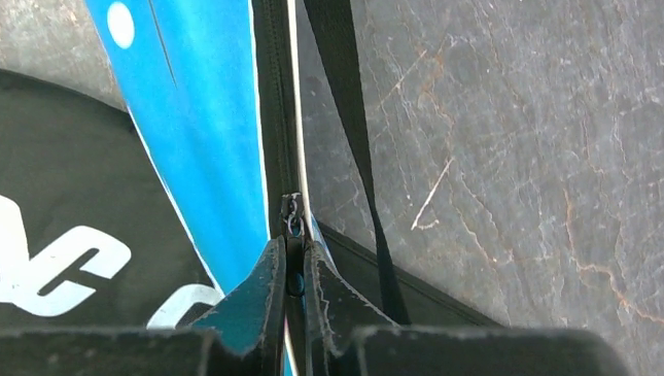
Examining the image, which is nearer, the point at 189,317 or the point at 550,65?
the point at 189,317

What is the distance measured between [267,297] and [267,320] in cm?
1.2

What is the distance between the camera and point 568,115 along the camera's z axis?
0.402 metres

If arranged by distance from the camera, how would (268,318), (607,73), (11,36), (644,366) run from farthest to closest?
(644,366)
(607,73)
(11,36)
(268,318)

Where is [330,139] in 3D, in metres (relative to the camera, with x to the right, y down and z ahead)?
(-0.002, -0.037, 0.347)

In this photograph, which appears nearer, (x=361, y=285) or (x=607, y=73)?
(x=361, y=285)

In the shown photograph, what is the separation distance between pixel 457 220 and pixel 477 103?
0.099 meters

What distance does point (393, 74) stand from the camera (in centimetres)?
35.4

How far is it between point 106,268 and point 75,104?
109 mm

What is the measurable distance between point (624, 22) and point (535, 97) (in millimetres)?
105

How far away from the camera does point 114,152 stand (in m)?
0.284

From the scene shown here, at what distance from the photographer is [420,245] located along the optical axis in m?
0.380

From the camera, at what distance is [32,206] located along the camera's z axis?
269mm

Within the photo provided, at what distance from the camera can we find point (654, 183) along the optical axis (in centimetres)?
43.8

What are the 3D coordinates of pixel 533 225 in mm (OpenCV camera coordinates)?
(179, 33, 408)

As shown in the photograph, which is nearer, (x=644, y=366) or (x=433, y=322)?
(x=433, y=322)

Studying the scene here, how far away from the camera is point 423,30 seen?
35.6 centimetres

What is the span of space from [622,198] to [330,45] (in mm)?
309

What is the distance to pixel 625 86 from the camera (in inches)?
16.29

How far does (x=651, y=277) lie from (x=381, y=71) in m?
0.343

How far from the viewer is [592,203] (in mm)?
422

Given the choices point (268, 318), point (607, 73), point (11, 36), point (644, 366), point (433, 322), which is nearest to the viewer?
point (268, 318)

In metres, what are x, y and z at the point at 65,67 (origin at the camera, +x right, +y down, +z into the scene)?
(-0.181, -0.082, 0.290)
